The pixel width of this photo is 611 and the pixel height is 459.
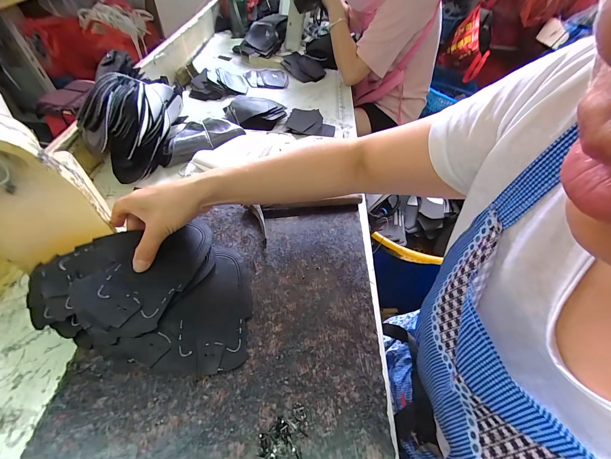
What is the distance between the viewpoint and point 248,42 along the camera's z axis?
0.885m

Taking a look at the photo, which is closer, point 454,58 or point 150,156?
point 150,156

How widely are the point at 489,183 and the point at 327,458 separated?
11.80 inches

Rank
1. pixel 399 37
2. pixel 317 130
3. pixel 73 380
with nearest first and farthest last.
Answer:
1. pixel 73 380
2. pixel 317 130
3. pixel 399 37

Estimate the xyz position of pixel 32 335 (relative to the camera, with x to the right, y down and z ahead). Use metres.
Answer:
(-0.341, 0.132, 0.328)

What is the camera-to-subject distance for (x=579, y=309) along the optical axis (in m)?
0.161

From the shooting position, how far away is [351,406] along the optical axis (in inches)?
11.31

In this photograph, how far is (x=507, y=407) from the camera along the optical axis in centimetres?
18.9

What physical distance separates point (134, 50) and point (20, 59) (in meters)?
0.596

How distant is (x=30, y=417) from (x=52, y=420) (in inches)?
1.75

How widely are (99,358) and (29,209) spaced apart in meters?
0.188

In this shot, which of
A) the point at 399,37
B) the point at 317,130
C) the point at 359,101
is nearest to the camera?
the point at 317,130

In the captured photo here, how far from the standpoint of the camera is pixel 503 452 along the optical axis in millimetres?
186

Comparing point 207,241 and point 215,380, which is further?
point 207,241

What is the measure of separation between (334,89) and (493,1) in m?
1.654

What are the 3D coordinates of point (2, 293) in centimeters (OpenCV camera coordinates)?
(-41.4, 8.7, 35.9)

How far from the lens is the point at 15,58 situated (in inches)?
58.18

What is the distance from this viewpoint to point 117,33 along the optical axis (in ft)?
5.443

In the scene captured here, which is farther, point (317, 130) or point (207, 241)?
point (317, 130)

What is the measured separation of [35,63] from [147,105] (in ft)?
6.245

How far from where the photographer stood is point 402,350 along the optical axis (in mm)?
423

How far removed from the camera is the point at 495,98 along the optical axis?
0.727 ft

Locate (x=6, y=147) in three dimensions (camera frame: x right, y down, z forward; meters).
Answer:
(-0.290, -0.080, 0.254)
